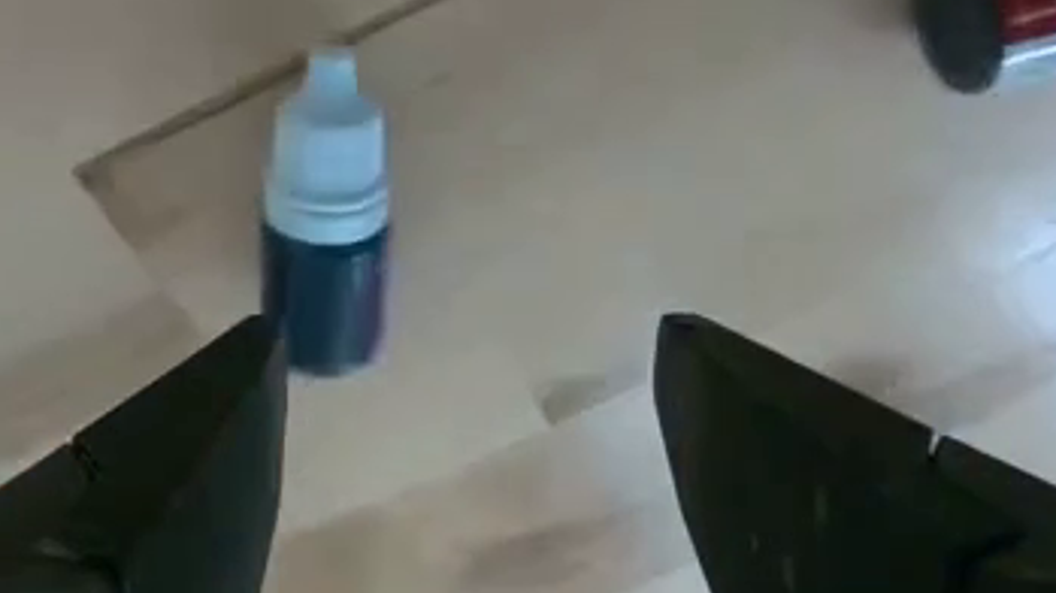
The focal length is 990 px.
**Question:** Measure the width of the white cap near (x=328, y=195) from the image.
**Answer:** 0.6 inches

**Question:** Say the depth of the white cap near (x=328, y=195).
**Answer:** 5.4 inches

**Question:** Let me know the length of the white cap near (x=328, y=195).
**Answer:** 1.1 inches

